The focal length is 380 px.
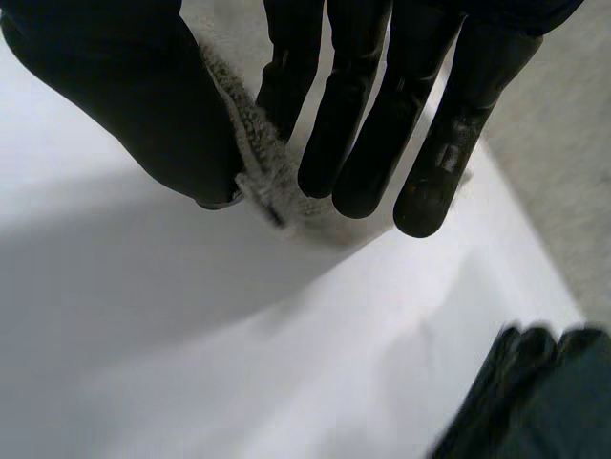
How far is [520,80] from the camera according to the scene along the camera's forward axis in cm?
51.7

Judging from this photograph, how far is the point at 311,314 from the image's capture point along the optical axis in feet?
0.668

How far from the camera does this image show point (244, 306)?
0.587ft

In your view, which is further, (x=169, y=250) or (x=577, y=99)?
(x=577, y=99)

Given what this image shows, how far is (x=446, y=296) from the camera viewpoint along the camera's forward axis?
30.0cm

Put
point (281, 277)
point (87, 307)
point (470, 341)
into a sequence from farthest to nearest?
point (470, 341) → point (281, 277) → point (87, 307)

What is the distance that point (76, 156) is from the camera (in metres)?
0.156

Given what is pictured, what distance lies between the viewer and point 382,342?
0.755ft

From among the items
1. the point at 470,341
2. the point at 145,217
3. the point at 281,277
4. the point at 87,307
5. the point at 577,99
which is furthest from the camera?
the point at 577,99

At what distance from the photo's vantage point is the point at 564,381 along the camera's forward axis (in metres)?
0.228

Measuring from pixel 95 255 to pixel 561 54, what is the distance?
584 mm

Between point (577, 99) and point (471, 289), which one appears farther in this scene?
point (577, 99)

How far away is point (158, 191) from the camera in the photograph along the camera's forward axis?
17.4 cm

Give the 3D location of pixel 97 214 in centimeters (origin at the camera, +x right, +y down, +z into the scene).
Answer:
(-8.3, -0.5, 15.2)

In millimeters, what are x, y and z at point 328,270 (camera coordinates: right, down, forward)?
(16, 26, 226)

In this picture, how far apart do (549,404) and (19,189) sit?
11.09 inches

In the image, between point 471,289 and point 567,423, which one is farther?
point 471,289

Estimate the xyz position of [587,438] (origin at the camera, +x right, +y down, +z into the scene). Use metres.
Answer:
(0.164, 0.122, 0.215)

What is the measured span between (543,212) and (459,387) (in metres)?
0.389

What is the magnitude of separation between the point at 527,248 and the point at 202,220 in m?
0.467

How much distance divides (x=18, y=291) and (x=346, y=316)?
0.156m

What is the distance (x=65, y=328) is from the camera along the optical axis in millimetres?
129

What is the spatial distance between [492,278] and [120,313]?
13.69 inches
